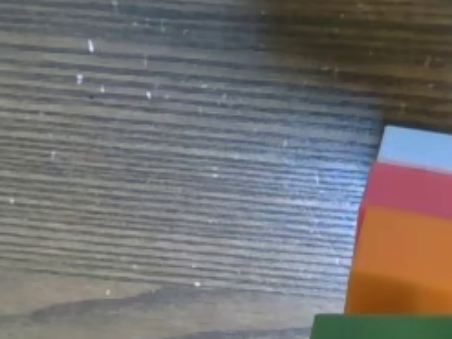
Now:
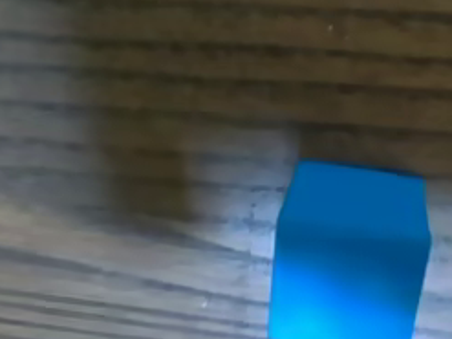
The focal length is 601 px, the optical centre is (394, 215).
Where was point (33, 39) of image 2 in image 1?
out of view
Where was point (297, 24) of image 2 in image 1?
out of view
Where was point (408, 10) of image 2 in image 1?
out of view
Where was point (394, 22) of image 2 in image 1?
out of view
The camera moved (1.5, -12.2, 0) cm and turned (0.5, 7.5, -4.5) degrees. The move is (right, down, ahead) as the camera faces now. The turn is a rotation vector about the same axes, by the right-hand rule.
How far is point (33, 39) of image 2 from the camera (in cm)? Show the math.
Same point in image 1: out of view, so can't triangulate
Depth ≈ 11.1 cm
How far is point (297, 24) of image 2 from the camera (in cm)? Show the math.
Same point in image 1: out of view, so can't triangulate
Depth ≈ 11.1 cm
